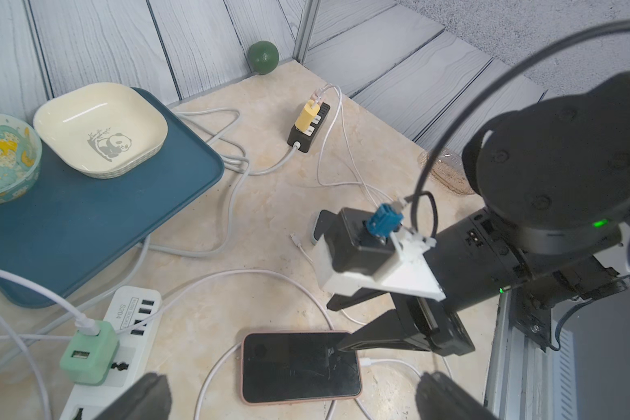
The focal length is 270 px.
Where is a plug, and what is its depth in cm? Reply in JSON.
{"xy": [85, 361], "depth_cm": 21.7}
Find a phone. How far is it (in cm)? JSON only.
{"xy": [294, 367], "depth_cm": 32.3}
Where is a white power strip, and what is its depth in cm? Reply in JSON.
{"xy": [134, 302], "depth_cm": 29.4}
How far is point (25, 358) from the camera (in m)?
0.268
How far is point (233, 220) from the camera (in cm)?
42.0
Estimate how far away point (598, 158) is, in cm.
11.1
